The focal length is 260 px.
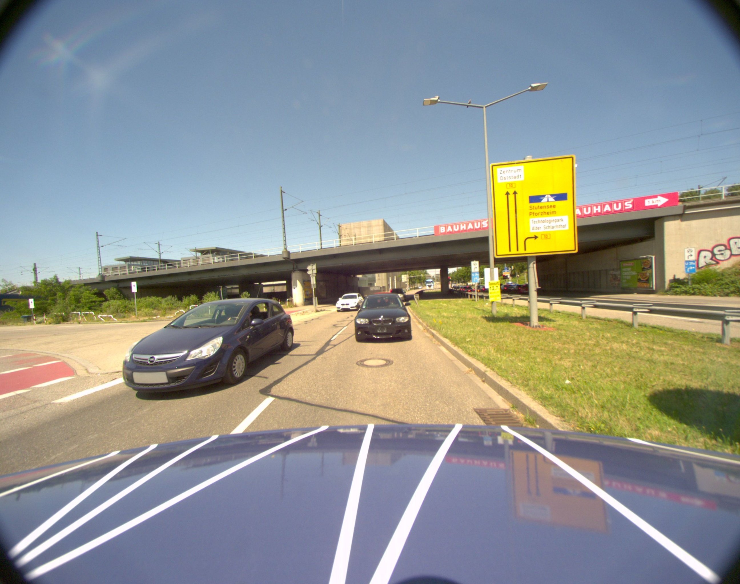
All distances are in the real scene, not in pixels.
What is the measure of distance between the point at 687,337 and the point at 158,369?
450 inches

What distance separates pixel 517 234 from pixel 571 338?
135 inches

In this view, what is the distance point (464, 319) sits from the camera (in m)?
11.3

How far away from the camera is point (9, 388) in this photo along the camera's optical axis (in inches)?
215

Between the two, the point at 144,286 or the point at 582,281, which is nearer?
the point at 582,281

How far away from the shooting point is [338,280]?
156 feet

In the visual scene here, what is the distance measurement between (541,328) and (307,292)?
30566 millimetres

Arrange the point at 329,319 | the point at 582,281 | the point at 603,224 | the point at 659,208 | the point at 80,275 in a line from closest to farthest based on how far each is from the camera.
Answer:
1. the point at 329,319
2. the point at 659,208
3. the point at 603,224
4. the point at 582,281
5. the point at 80,275

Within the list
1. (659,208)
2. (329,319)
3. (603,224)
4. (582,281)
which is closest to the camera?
(329,319)

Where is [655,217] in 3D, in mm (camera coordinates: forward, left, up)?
(20042, -21916, 5967)

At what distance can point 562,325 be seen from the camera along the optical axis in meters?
8.64

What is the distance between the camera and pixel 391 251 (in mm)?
30225

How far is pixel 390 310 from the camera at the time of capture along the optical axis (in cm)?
860

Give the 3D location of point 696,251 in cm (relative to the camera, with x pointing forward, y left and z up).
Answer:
(1952, -2442, 326)

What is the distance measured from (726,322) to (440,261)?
3020 cm

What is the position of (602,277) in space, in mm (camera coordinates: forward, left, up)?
(27805, -24734, 1810)

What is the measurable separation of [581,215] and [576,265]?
13.9 meters

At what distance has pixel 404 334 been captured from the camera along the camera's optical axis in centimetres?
768

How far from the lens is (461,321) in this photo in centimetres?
1071

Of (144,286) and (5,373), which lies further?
(144,286)

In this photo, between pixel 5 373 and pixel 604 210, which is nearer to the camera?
pixel 5 373

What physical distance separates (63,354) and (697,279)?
35.8m

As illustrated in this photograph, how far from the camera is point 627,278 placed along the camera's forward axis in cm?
2400
